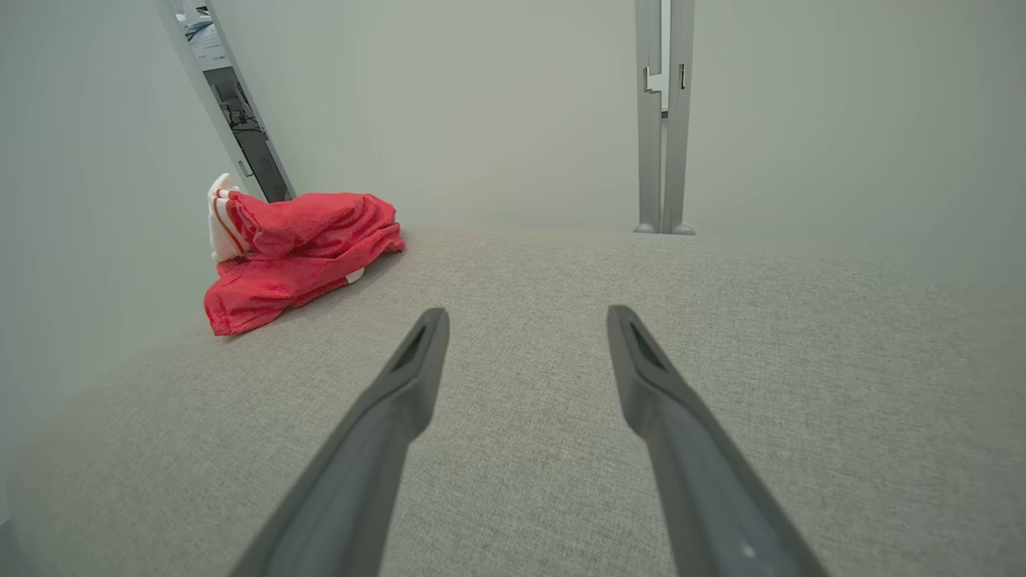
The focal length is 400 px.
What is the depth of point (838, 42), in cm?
49.4
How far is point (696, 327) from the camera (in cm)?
27.5
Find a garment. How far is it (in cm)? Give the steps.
Pixel: (300, 252)
Edge pixels: (211, 254), (374, 261)
Size in the image = √((374 - 211)² + (261 - 254)²) = 163 px
Real size ≈ 17.1 cm
Depth = focal length · real size / size in the image = 400 · 17.1 / 163 = 42.0 cm
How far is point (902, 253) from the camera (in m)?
0.33
